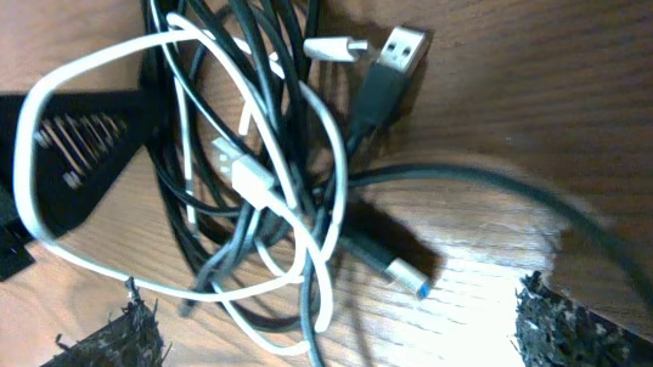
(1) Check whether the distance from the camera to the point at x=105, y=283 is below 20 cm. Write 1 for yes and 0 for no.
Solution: 0
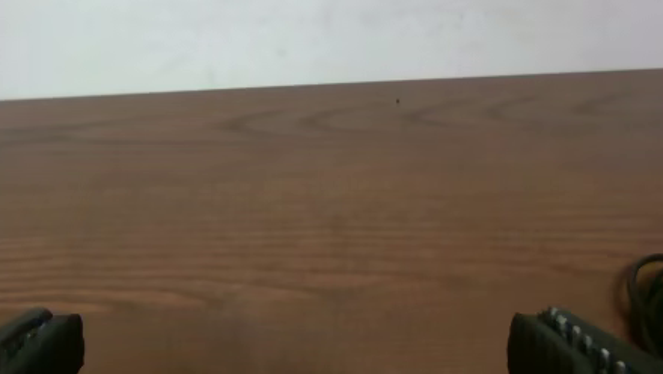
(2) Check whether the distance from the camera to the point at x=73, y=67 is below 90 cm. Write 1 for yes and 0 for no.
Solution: 1
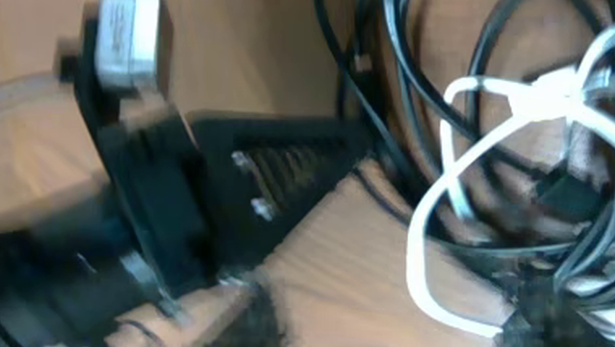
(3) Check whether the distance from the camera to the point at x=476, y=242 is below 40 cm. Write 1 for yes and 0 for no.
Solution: 1
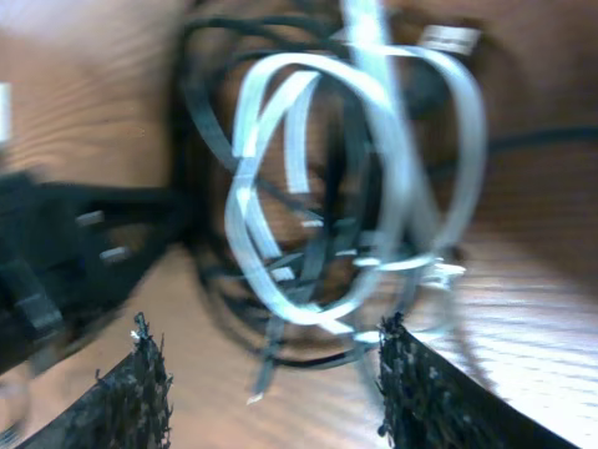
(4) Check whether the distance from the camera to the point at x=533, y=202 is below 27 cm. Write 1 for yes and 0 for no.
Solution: 1
